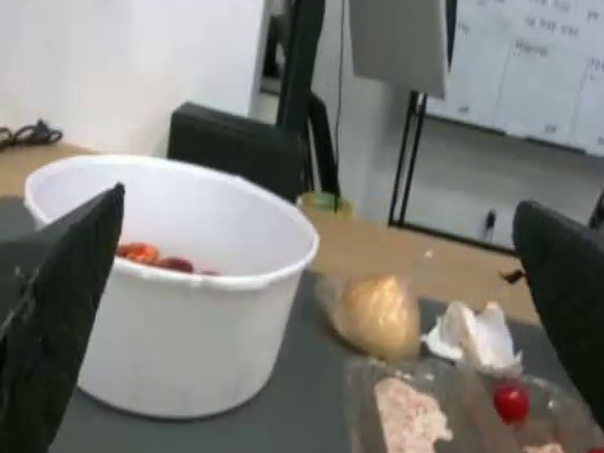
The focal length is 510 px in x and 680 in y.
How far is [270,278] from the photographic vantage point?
1.074ft

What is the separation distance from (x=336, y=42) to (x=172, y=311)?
9.132ft

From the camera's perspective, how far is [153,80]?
33.66 inches

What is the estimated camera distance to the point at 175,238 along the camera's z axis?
0.499 metres

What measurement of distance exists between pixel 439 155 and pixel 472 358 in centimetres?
275.2

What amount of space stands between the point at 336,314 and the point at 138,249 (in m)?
0.195

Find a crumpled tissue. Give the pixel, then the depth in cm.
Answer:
[471,336], 52.7 cm

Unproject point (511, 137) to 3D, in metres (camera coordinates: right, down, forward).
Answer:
(1.217, -0.389, 3.021)

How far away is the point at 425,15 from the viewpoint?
1794 mm

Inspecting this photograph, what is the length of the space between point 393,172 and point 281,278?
2903mm

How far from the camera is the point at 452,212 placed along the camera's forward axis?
324.9 centimetres

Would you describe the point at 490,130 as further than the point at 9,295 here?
Yes

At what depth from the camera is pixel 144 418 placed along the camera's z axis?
34.2 cm

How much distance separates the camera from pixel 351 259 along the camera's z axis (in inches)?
28.33

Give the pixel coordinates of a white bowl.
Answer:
(178, 288)

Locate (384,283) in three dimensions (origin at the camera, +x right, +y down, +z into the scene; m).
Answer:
(0.080, 0.041, 0.501)

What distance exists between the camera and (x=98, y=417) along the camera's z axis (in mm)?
331

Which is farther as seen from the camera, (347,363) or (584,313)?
(347,363)

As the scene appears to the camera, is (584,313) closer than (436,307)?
Yes
